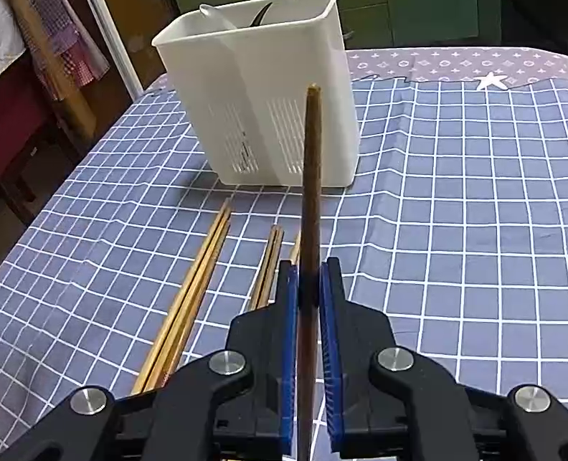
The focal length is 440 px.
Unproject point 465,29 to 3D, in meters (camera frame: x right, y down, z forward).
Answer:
(0.810, -0.880, 1.700)

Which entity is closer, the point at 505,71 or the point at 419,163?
the point at 419,163

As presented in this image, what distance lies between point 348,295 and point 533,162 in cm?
20.3

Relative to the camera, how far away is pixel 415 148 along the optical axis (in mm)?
393

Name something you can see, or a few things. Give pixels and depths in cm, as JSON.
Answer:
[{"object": "white holder", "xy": [262, 84], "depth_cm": 31.7}, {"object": "table", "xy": [484, 235], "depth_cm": 30.8}]

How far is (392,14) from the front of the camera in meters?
1.674

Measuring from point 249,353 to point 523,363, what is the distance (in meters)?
0.221

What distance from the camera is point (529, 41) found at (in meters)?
1.199

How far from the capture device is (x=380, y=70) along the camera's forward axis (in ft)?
1.644

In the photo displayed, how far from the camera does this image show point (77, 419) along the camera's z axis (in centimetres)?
6.7

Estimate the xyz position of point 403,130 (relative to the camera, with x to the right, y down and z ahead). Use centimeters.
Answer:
(11.6, -9.6, 41.2)

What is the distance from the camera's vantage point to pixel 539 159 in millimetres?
340

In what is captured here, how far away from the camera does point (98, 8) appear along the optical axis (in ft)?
3.690

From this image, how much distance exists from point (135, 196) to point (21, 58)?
125.2 centimetres

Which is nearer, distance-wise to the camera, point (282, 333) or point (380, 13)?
point (282, 333)

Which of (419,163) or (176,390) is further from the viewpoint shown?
(419,163)

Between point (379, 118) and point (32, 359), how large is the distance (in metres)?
0.406

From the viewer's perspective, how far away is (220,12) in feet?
1.122
